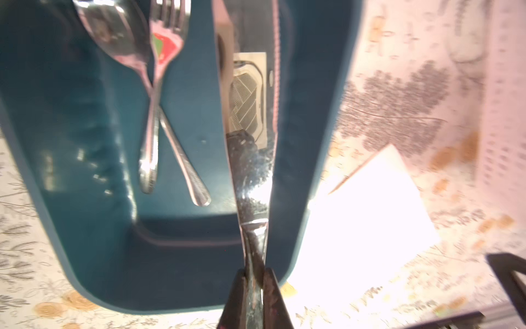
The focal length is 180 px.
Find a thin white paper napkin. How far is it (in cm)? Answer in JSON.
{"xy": [370, 222], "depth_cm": 23.8}
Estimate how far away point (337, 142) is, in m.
0.187
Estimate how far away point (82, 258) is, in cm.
12.9
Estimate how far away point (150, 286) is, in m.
0.163
